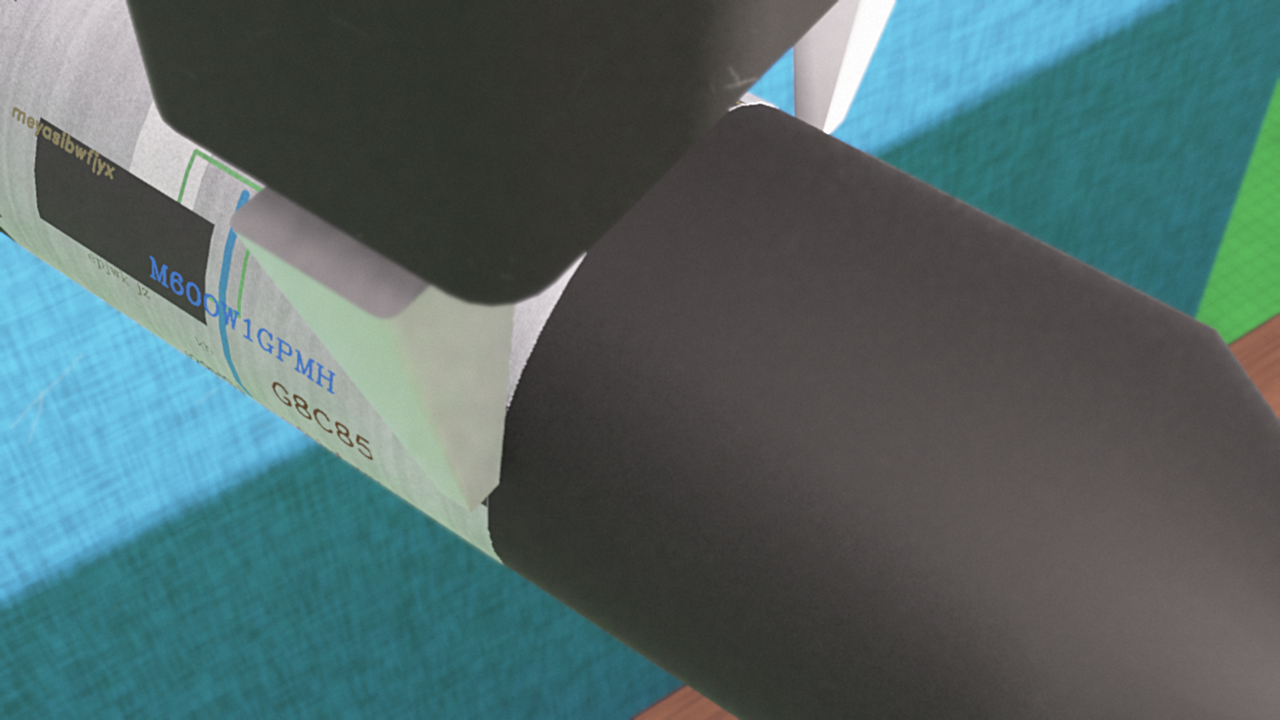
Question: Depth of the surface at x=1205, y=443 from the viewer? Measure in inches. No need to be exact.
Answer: Its depth is about 9 inches.

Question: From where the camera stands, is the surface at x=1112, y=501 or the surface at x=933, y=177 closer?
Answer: The surface at x=1112, y=501.

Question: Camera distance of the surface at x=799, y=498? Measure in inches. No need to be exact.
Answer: Approximately 9 inches.

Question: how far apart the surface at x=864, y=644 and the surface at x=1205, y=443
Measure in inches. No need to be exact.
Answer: Close to 2 inches.

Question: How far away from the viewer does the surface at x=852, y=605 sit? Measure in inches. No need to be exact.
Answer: The surface at x=852, y=605 sits about 9 inches away.

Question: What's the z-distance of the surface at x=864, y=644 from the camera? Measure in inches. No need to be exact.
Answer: About 9 inches.

